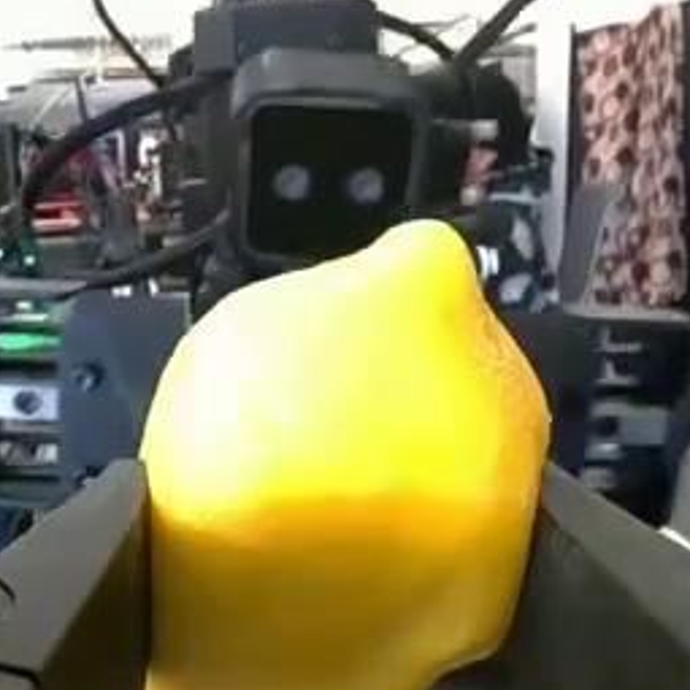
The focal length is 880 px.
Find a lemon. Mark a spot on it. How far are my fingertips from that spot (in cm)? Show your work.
Where the fingertips would meet: at (325, 506), depth: about 11.0 cm
Lemon: at (350, 415), depth: about 8.9 cm
Forward = object depth - fingertip depth = 8.9 - 11.0 = -2.1 cm
Right of the fingertips: about 0.1 cm
Down from the fingertips: about -1.3 cm
Total distance = sqrt(forward^2 + right^2 + down^2) = sqrt((-2.1)^2 + 0.1^2 + (-1.3)^2) = 2.5 cm
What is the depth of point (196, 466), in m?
0.091
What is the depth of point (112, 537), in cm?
8.5
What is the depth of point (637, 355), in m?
0.219
